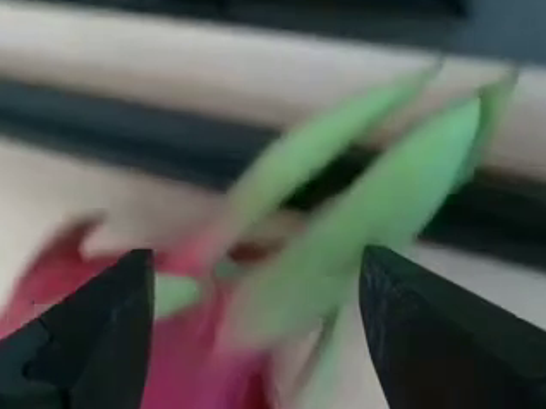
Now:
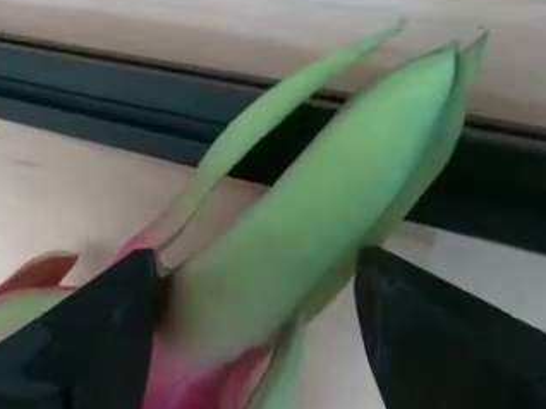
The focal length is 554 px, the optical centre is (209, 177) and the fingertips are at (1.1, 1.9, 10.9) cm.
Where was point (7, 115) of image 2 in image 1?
[53, 149]
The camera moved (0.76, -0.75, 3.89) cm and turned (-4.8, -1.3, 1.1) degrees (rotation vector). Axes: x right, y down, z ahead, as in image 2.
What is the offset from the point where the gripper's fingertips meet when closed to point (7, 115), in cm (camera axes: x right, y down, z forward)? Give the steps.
Same point in image 1: (53, 149)
Lens distortion: small
Without the rotation = (53, 149) rotated by (4.8, 1.3, -1.1) degrees = (64, 105)
Disparity in x = 64 - 7 = 57 px
Pixels from centre = 64 - 209 = -145 px
Depth = (focal length * move right - pixels from centre * move ahead) / disparity = (554 * 0.76 - (-145) * 3.89) / 57 = (421.04 - (-564.05)) / 57 = 985.09 / 57 = 17.3 cm
Right of the camera = (x - centre x) * depth / focal length = (7 - 209) * 17.3 / 554 = -6.3 cm
Down from the camera = (y - centre y) * depth / focal length = (115 - 177) * 17.3 / 554 = -1.9 cm
From the fingertips = (right, down, depth) - fingertips = (-6.3, -1.9, 17.3) - (1.1, 1.9, 10.9) = (-7.4, -3.8, 6.4) cm
Would closing now pinch that exact spot? no
